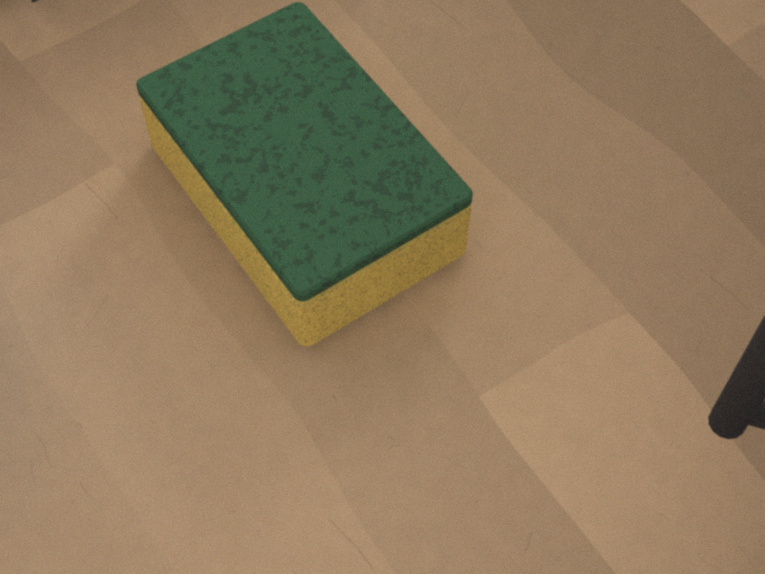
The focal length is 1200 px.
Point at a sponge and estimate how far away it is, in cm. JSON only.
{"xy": [306, 171], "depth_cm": 41.2}
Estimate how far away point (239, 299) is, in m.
0.429
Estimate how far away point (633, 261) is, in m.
0.439
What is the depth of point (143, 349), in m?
0.418
